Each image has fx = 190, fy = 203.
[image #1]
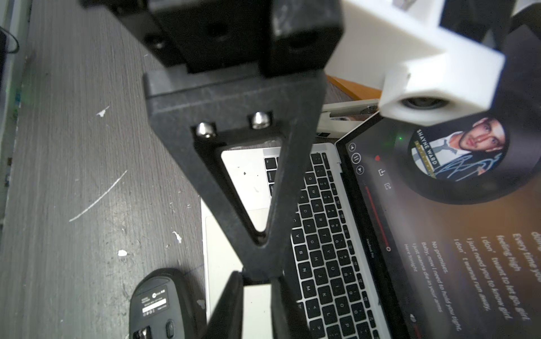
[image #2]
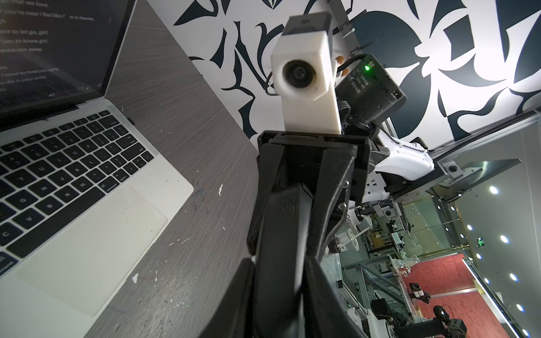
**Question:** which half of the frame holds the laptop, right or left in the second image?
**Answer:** Left.

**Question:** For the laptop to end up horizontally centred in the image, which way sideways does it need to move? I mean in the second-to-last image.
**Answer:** Left.

